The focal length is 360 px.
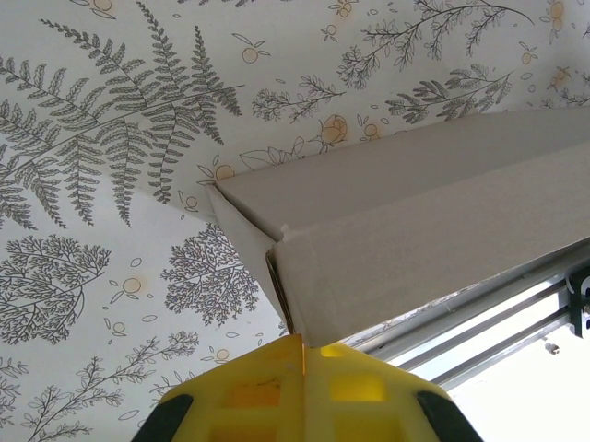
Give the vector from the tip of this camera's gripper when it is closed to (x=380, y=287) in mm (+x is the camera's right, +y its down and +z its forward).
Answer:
(20, -17, 2)

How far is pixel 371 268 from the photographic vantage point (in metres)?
0.096

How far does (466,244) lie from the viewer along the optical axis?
103 mm

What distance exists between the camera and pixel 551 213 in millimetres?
112

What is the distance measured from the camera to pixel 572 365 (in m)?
0.365

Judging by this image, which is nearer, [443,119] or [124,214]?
[124,214]

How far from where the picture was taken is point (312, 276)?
0.304 feet

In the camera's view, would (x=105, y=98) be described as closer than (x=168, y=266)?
Yes

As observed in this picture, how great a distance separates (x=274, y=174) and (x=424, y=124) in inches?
4.88

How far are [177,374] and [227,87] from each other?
17.4 cm

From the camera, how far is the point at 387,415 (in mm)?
58

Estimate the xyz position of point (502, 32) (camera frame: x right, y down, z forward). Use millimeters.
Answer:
(145, -134, 252)

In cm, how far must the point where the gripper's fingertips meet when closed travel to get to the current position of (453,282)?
4.5

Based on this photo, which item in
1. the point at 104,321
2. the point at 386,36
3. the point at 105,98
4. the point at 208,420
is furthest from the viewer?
the point at 386,36

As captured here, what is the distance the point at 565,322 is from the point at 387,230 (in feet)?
1.164

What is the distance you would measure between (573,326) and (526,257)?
0.330m

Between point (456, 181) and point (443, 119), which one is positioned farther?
point (443, 119)

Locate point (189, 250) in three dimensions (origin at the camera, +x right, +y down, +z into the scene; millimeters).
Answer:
(-63, 17, 208)

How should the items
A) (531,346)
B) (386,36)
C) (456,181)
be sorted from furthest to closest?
(531,346)
(386,36)
(456,181)

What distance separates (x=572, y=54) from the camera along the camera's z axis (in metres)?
0.278

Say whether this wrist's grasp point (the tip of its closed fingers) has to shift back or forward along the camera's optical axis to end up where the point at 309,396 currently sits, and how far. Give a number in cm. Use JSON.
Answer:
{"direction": "back", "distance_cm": 3.1}

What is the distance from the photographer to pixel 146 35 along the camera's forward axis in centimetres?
17.9

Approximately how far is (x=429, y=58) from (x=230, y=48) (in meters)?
0.131

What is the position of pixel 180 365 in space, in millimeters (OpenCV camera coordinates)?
(-73, 89, 220)

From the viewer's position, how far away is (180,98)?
190mm

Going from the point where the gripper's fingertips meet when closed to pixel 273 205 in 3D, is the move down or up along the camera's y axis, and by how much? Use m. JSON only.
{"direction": "up", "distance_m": 0.040}

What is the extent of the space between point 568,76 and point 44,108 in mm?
358
